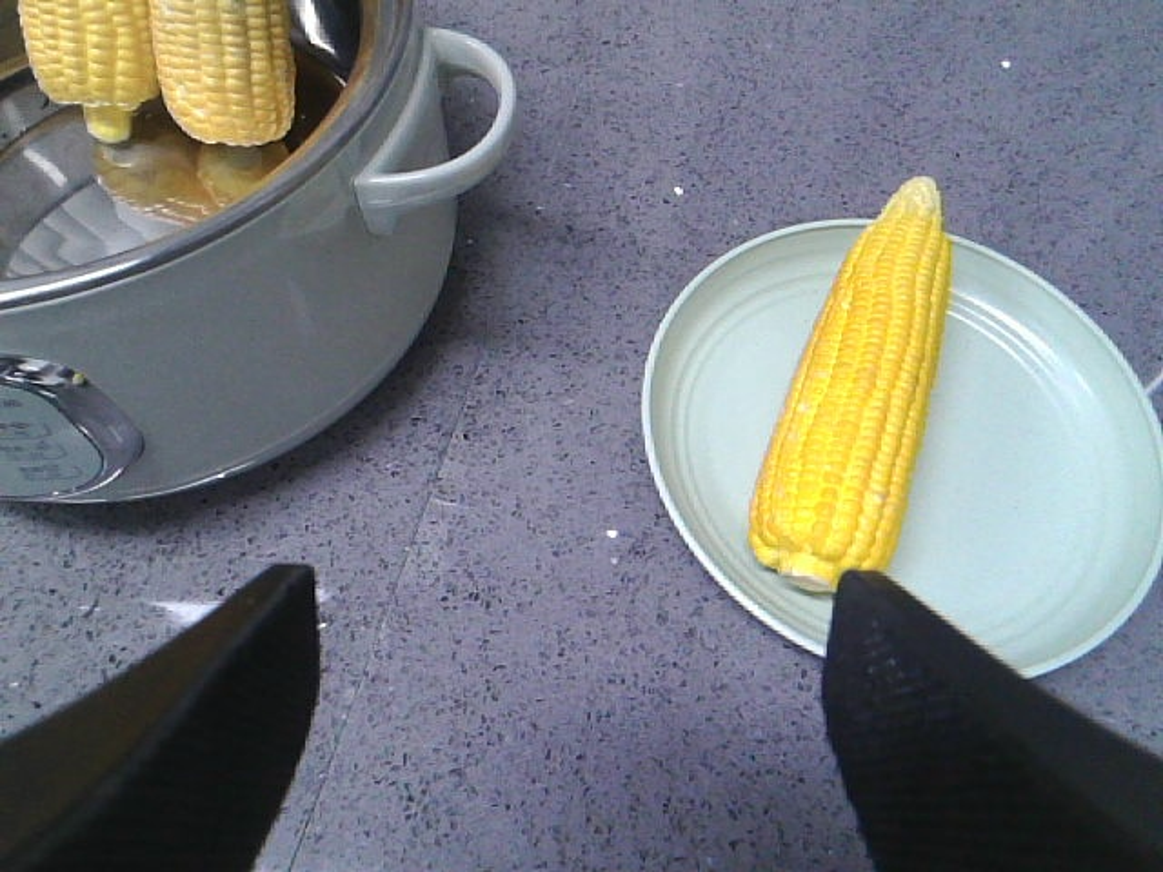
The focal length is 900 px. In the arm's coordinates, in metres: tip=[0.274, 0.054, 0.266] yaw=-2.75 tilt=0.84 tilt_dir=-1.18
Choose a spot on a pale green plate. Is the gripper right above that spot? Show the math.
Pale green plate: pixel (1031, 540)
Going straight down, the gripper lands at: (566, 778)
Gap right in the picture ≈ 0.173 m
Gap up in the picture ≈ 0.086 m
Picture right, in the arm's axes = (cos(yaw), sin(yaw)) = (cos(-2.75), sin(-2.75)) = (-0.924, -0.382)
Picture up, in the arm's axes = (-sin(yaw), cos(yaw)) = (0.382, -0.924)
Move = gap right * picture right + gap up * picture up = 0.173 * (-0.924, -0.382) + 0.086 * (0.382, -0.924) = (-0.127, -0.146) m
New position = tip + move = (0.274, 0.054) + (-0.127, -0.146) = (0.147, -0.092) m
Distance to move = sqrt((-0.127)^2 + (-0.146)^2) = 0.194 m
Lined up (within 0.02 m)? 0.194 >= 0.02, so no
